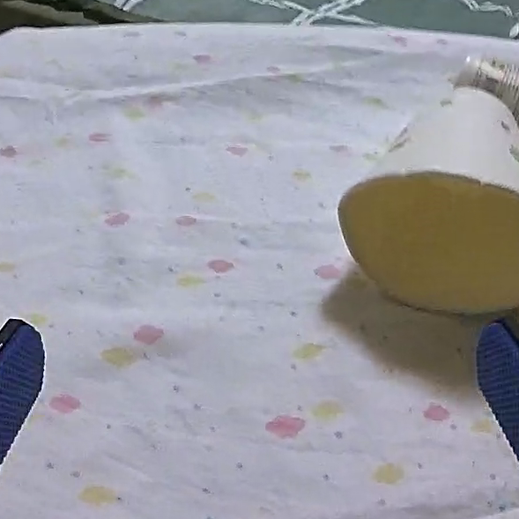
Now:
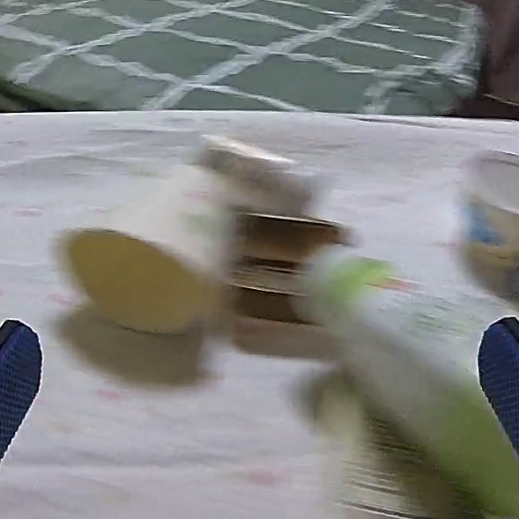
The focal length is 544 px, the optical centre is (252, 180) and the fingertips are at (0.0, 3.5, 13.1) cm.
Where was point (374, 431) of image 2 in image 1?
out of view
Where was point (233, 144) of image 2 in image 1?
[491, 69]
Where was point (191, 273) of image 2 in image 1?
out of view
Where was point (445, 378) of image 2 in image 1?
out of view
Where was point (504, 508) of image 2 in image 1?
out of view
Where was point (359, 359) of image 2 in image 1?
out of view
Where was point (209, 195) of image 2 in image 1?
out of view
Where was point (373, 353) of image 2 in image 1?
out of view
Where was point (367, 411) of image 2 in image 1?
out of view
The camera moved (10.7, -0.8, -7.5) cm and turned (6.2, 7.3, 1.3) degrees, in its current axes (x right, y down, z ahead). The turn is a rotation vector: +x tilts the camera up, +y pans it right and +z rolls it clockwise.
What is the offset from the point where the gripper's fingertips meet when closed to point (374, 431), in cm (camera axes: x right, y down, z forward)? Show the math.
Same point in image 1: out of view, so can't triangulate
Estimated depth ≈ 19.6 cm
Right of the camera ≈ 4.8 cm
Down from the camera ≈ 10.0 cm
From the fingertips = (right, down, depth) − fingertips = (4.8, 10.0, 19.6) − (0.0, 3.5, 13.1) = (4.8, 6.5, 6.5) cm
Between the fingers? no
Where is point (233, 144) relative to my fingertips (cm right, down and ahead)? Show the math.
Same point in image 1: (491, 69)
Lens distortion: too large to triangulate
Estimated depth ≈ 35.7 cm
Right of the camera = (x − centre x) × depth / focal length = (233 − 252) × 35.7 / 544 = -1.2 cm
Down from the camera = (y − centre y) × depth / focal length = (144 − 180) × 35.7 / 544 = -2.4 cm
From the fingertips = (right, down, depth) − fingertips = (-1.2, -2.4, 35.7) − (0.0, 3.5, 13.1) = (-1.2, -5.9, 22.6) cm
Between the fingers? no
